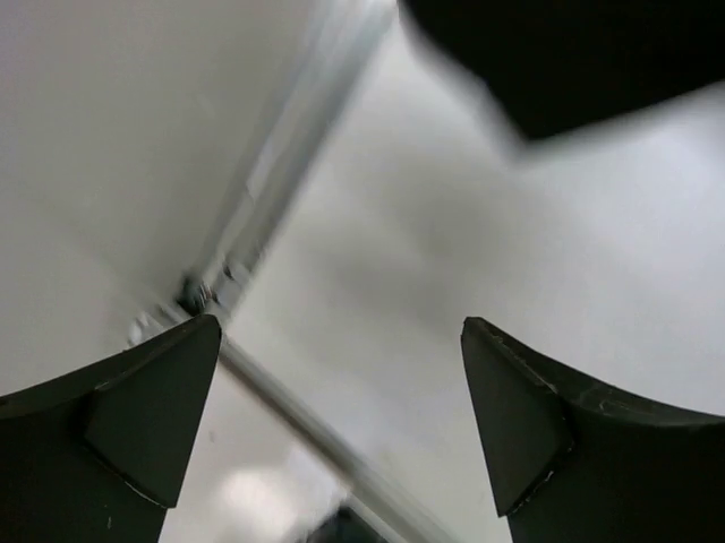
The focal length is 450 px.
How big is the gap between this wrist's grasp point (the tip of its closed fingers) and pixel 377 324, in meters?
0.139

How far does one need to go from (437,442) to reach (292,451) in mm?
120

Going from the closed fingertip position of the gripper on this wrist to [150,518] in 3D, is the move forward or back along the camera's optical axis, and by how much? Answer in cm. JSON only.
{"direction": "back", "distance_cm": 4.8}

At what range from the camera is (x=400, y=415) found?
0.302 meters

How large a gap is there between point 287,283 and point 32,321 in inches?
12.87

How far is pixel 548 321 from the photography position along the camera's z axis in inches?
9.43

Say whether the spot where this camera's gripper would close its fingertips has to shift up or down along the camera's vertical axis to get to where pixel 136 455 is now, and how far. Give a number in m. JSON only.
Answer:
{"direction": "down", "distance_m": 0.022}

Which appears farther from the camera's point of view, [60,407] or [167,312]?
[167,312]

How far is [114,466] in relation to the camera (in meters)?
0.087

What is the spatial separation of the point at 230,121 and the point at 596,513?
28.2cm

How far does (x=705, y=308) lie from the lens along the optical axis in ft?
0.679

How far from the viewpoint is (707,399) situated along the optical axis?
219 millimetres

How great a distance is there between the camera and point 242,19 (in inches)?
10.16

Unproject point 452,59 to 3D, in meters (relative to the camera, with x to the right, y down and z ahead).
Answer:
(0.049, -0.108, 0.219)

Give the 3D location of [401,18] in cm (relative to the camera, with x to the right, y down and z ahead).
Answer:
(2.4, -13.1, 22.5)

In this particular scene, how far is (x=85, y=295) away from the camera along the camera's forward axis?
40.7cm

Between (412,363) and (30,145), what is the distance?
36.7 cm

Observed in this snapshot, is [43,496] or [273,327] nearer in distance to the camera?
[43,496]

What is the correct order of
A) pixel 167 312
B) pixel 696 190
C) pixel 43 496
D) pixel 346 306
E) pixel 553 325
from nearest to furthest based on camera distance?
1. pixel 43 496
2. pixel 696 190
3. pixel 553 325
4. pixel 346 306
5. pixel 167 312

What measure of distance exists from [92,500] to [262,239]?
0.827ft

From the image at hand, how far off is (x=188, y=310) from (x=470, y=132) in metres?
0.270

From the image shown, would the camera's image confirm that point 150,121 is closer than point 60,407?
No

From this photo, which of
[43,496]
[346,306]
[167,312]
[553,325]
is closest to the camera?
[43,496]

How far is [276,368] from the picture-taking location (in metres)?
0.337

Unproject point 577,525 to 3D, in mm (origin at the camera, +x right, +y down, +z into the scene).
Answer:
(38, 42, 75)

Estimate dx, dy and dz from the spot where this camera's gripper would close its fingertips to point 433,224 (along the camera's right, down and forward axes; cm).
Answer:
(5.0, -4.6, 10.0)

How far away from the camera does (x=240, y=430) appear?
1.202 ft
